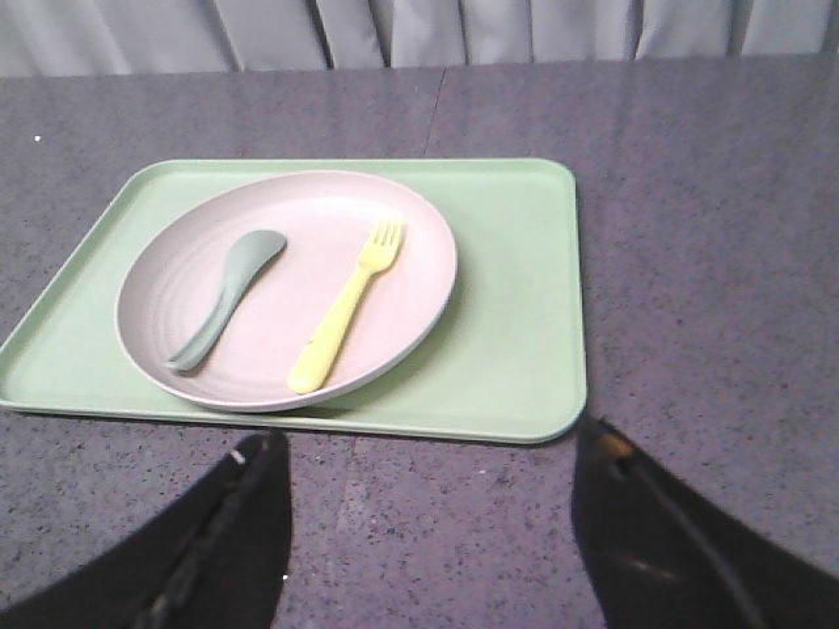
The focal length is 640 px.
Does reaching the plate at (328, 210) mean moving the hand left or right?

Left.

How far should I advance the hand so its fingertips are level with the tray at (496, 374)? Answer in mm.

245 mm.

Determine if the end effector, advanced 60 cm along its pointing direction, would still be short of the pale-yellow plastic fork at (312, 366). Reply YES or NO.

NO.

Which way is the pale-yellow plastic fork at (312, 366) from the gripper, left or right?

Left.

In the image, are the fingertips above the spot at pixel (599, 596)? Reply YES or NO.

YES.

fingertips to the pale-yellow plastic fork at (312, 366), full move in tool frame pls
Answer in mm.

67 mm to the left, then 103 mm down, then 252 mm forward.

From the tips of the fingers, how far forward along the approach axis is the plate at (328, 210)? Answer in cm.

39.3 cm.

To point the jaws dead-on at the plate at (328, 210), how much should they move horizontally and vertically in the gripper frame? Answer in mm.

73 mm to the left, then 40 mm down.

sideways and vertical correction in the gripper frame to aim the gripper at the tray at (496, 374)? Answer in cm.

4.3 cm to the right, then 10.5 cm down.

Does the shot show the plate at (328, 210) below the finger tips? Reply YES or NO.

NO.

